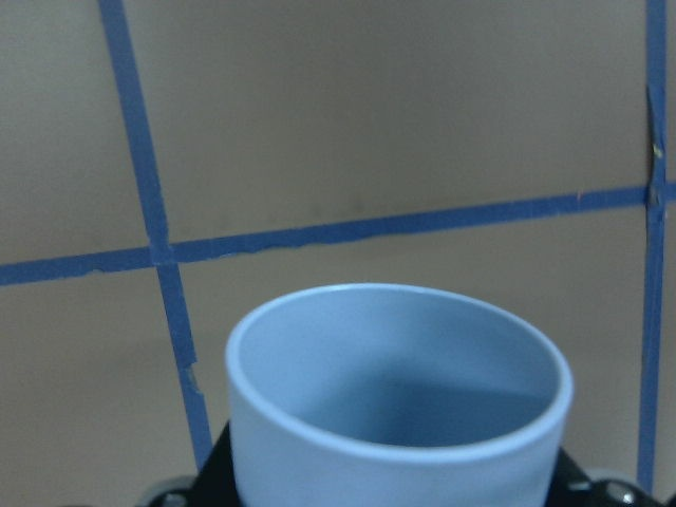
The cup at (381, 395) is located 3 centimeters from the end effector's fingertips.
